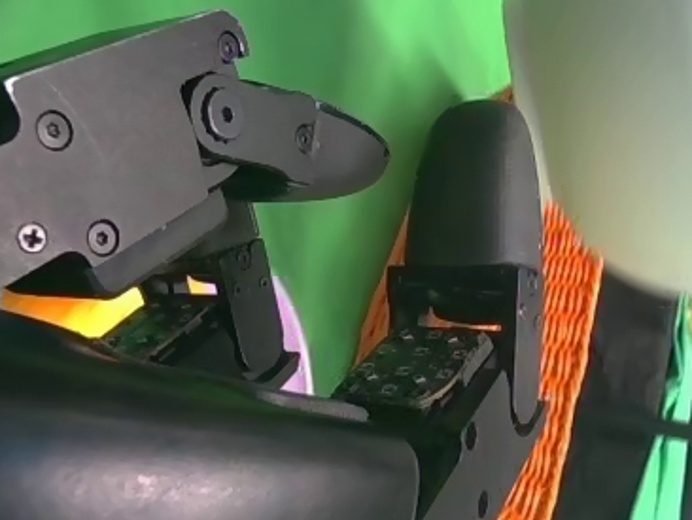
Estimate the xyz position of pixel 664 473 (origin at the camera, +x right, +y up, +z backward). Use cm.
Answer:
(39.9, -26.8, -87.5)

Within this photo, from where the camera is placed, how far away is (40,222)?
0.312 feet

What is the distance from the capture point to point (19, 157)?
0.304 ft

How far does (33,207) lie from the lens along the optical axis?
0.09m

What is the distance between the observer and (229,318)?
17.0 cm

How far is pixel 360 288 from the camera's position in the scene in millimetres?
406

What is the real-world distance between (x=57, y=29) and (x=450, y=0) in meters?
0.30

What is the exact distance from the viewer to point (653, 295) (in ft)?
3.03

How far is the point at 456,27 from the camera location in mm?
488

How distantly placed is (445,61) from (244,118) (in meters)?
0.38

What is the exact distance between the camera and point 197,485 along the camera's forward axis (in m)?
0.08

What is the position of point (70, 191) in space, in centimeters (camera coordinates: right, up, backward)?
(-3.5, 0.9, -9.8)

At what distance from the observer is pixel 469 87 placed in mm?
509

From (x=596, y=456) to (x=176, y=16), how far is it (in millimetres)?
765

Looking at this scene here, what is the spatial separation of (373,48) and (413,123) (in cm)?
5.9

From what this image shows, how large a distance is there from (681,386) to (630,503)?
0.19m

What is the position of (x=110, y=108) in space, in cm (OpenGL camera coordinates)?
(-3.1, 2.0, -10.3)
